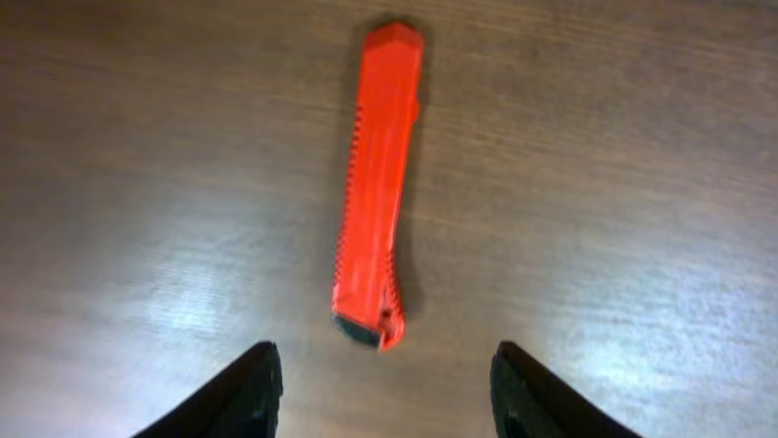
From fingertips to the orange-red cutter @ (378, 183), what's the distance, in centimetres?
8.9 cm

